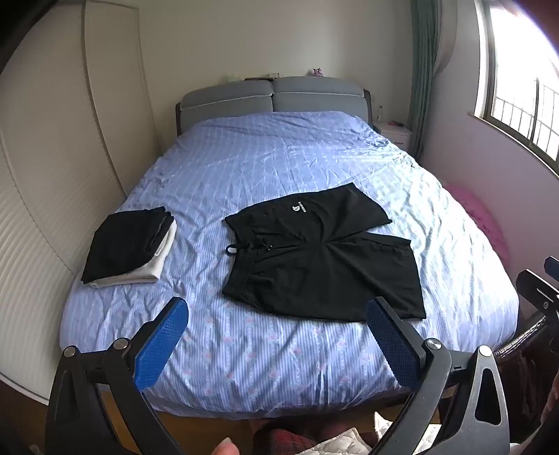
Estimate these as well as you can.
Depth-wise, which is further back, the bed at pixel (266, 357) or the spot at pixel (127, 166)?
spot at pixel (127, 166)
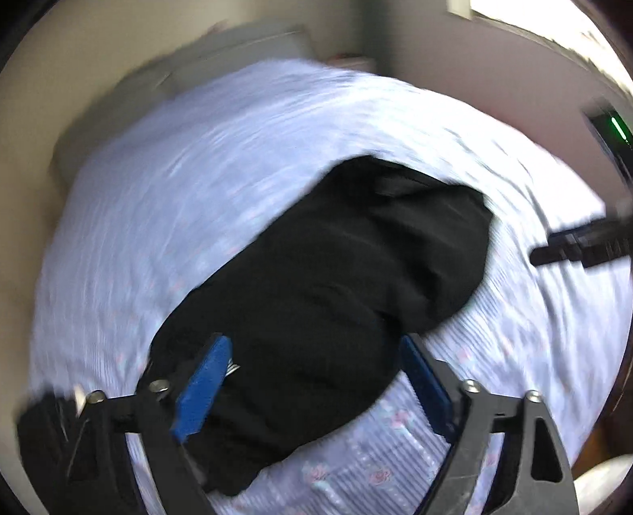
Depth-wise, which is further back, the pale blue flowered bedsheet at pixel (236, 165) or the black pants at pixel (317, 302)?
pale blue flowered bedsheet
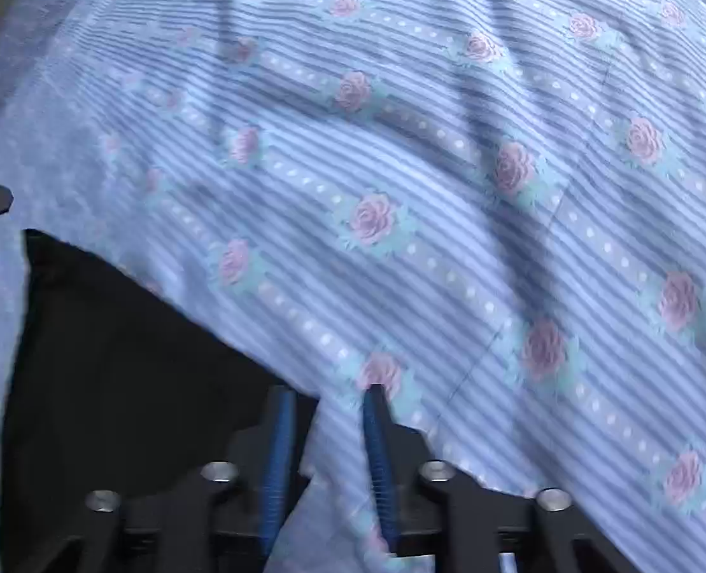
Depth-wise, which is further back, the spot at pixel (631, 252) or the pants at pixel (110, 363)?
pants at pixel (110, 363)
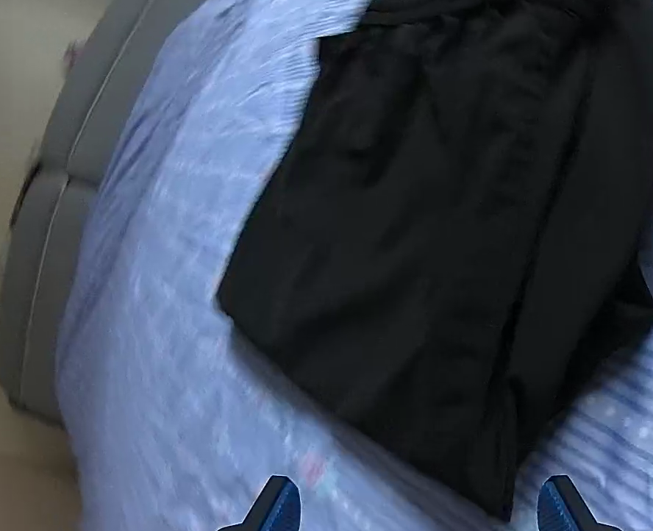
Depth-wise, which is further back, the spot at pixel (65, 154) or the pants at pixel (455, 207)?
spot at pixel (65, 154)
